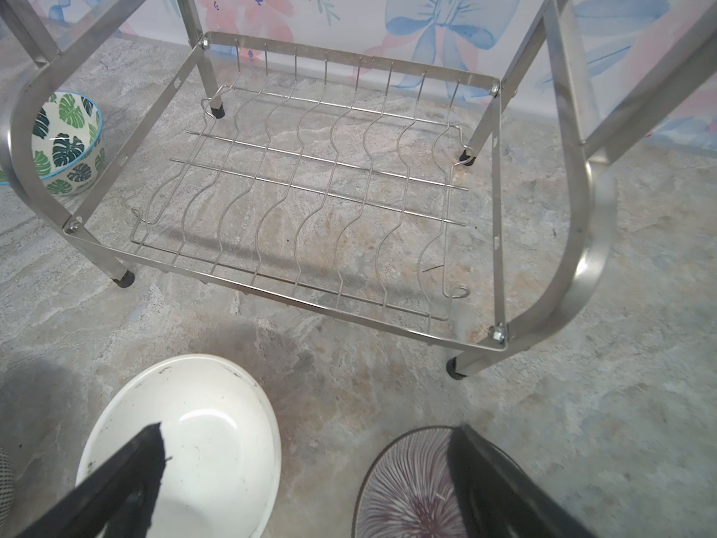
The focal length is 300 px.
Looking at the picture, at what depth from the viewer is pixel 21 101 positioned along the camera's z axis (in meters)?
0.144

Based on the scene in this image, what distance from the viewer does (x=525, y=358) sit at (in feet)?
0.928

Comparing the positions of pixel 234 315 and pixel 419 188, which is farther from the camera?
pixel 419 188

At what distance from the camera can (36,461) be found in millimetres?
186

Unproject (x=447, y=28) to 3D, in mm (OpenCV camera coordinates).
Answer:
(105, -276, 395)

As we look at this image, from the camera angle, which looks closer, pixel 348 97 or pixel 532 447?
pixel 532 447

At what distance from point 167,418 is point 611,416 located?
1.123 ft

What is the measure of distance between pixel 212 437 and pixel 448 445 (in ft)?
0.617

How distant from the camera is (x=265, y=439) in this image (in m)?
0.192

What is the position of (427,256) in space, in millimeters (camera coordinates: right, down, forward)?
(65, -11, 314)

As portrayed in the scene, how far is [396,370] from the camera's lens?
0.854 feet

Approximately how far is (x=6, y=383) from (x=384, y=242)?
35.0 cm

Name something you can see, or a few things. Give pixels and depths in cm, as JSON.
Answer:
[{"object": "purple bowl", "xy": [408, 489], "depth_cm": 21.5}, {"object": "white bowl", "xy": [203, 443], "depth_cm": 21.0}]

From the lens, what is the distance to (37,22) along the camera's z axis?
143 millimetres

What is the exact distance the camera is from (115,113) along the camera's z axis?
0.343m

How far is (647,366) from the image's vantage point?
29.7cm

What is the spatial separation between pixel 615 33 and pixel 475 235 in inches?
10.44

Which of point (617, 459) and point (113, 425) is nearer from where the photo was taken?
point (113, 425)
